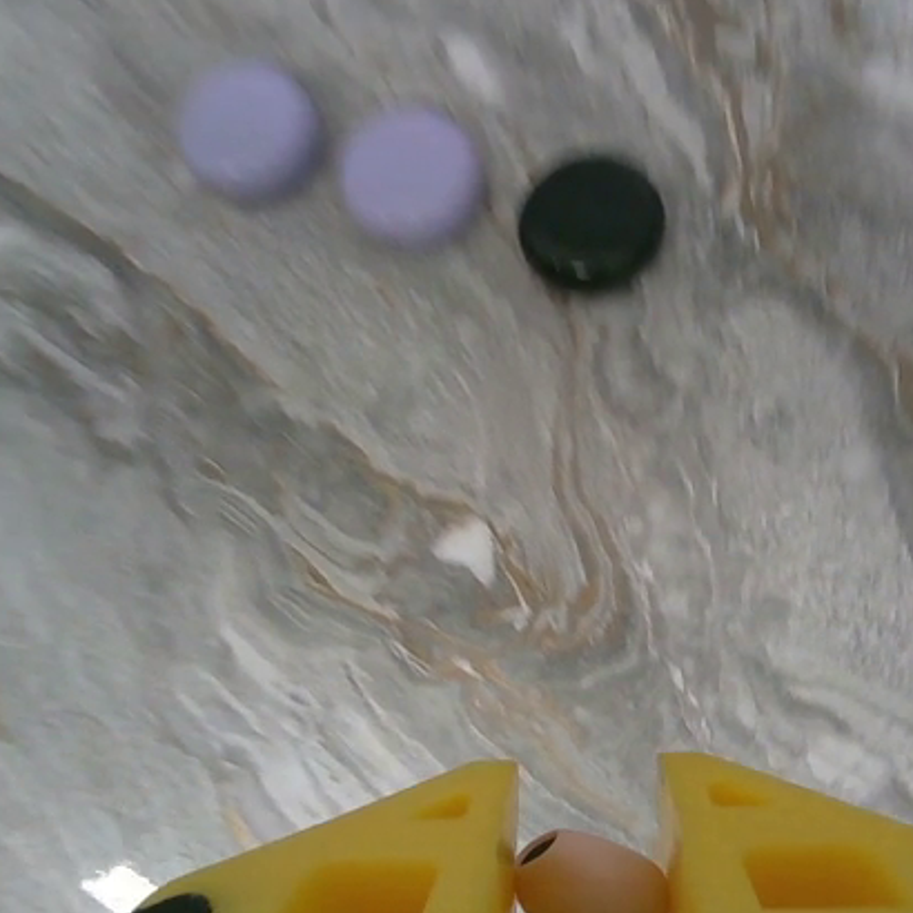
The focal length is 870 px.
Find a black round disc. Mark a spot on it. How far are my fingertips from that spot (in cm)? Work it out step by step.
Where the fingertips would meet: pixel (589, 797), depth ~ 9.3 cm
Black round disc: pixel (591, 221), depth ~ 28.3 cm
Ahead = object depth - fingertip depth = 28.3 - 9.3 = 19.0 cm
Right of the fingertips ~ 0.3 cm
Down from the fingertips ~ -11.6 cm
Distance = sqrt(ahead**2 + right**2 + down**2) = sqrt(19.0**2 + 0.3**2 + (-11.6)**2) = 22.3 cm
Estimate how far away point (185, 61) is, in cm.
33.3
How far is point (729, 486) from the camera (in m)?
0.280
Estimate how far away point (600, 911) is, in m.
0.084
